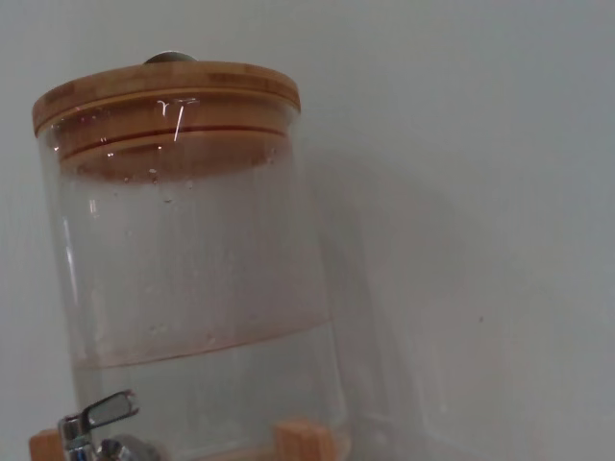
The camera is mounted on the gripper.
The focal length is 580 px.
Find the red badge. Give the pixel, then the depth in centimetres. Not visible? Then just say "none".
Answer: none
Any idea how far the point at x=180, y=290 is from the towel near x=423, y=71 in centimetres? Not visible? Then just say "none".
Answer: none
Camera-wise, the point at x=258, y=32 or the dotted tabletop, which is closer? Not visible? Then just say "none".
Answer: none
